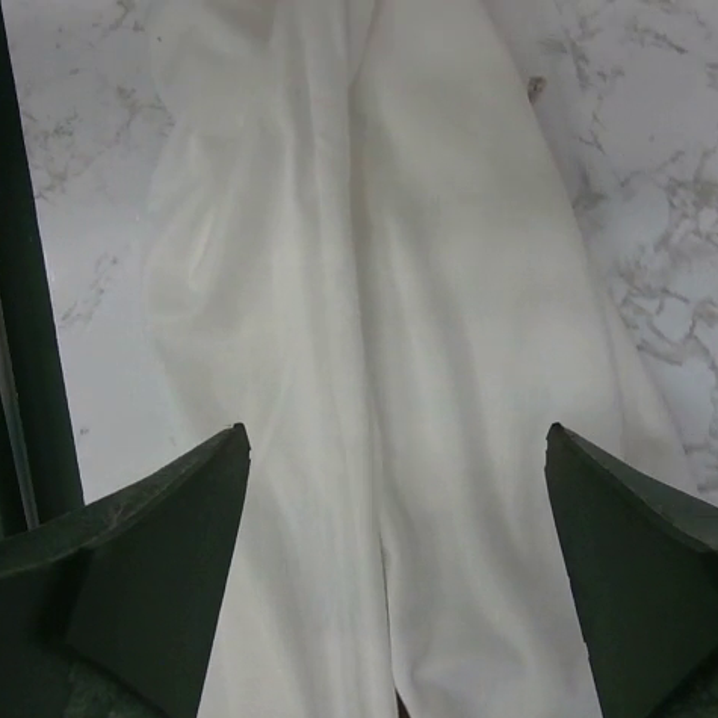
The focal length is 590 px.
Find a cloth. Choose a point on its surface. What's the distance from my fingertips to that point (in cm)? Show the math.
Where the fingertips would meet: pixel (396, 447), depth ~ 14.9 cm
Cloth: pixel (371, 287), depth ~ 24.1 cm
Ahead = object depth - fingertip depth = 24.1 - 14.9 = 9.2 cm
Right of the fingertips ~ -1.1 cm
Down from the fingertips ~ -5.2 cm
Total distance = sqrt(ahead**2 + right**2 + down**2) = sqrt(9.2**2 + (-1.1)**2 + (-5.2)**2) = 10.6 cm
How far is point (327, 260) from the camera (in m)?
0.24
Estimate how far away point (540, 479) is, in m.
0.24
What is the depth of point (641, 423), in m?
0.23
